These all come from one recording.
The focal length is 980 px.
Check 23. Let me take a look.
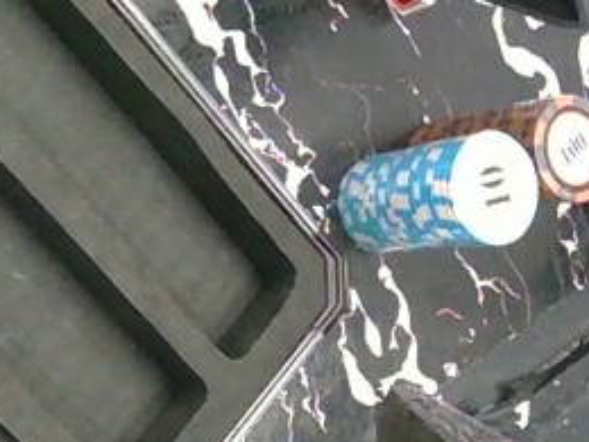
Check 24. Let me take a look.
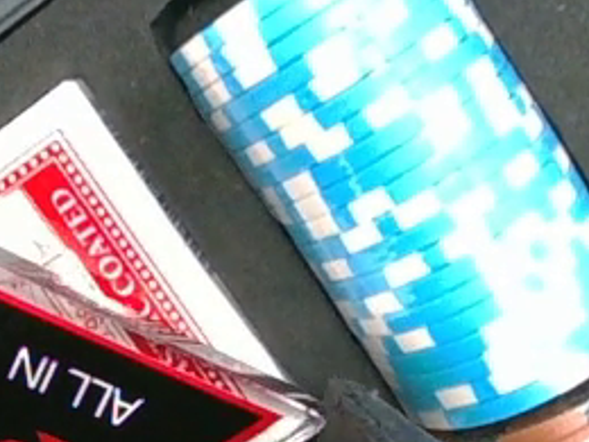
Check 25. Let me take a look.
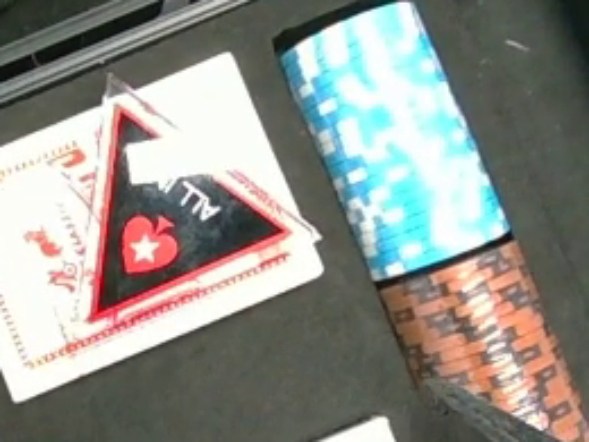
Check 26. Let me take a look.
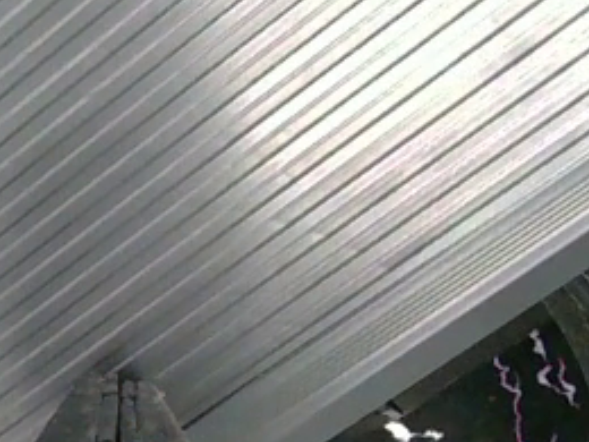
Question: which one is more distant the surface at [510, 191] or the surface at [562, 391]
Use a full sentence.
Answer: Of the surface at [510, 191] and the surface at [562, 391], the more distant from the viewpoint is the surface at [562, 391].

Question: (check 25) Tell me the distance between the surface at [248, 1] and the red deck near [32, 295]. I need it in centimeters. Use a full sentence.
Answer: From the surface at [248, 1] to the red deck near [32, 295] it is 10.0 cm.

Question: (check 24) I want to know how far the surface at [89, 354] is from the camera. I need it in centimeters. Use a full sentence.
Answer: Measured from the camera, the surface at [89, 354] is 13.7 cm away.

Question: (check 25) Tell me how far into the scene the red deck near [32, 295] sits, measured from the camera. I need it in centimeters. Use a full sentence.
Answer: The red deck near [32, 295] sits 25.4 cm from the camera.

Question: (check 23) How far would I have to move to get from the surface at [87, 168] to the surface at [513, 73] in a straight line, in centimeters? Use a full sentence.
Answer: The estimated distance from the surface at [513, 73] to the surface at [87, 168] is 22.7 cm.

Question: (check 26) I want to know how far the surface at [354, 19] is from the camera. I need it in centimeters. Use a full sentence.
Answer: The distance between the lens and the surface at [354, 19] is 18.7 cm.

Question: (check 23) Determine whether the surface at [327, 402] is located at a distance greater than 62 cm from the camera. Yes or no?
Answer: no

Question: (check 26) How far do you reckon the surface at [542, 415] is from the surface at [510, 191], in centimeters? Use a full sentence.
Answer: Measured in 3D, the distance from the surface at [542, 415] to the surface at [510, 191] is 10.7 cm.

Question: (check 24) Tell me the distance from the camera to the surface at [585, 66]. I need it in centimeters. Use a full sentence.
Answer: The surface at [585, 66] lies at roughly 14.7 cm from the camera.

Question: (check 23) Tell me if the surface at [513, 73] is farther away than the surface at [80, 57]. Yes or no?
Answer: yes

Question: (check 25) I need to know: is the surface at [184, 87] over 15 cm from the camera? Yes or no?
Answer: yes

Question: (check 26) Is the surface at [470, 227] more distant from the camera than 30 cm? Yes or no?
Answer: no

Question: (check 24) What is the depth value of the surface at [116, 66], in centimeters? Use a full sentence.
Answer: Seen from the camera, the surface at [116, 66] lies at a depth of 14.6 cm.

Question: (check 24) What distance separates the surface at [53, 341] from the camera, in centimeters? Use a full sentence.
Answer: The camera sees the surface at [53, 341] at a depth of 13.6 cm.

